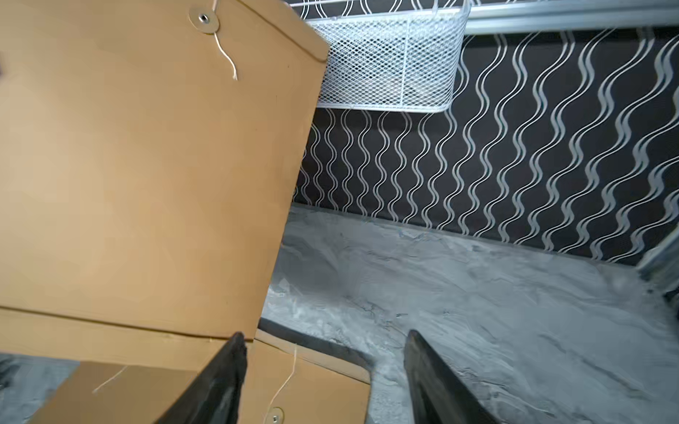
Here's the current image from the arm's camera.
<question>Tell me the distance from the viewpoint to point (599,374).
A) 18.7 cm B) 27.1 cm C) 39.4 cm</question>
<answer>C) 39.4 cm</answer>
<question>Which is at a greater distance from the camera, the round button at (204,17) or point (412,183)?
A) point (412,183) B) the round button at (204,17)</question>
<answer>A) point (412,183)</answer>
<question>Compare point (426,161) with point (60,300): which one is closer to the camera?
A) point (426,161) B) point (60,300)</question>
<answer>B) point (60,300)</answer>
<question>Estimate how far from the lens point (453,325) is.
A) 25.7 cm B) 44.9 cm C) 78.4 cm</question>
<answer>B) 44.9 cm</answer>
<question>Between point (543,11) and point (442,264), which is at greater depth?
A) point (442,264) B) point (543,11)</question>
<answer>A) point (442,264)</answer>
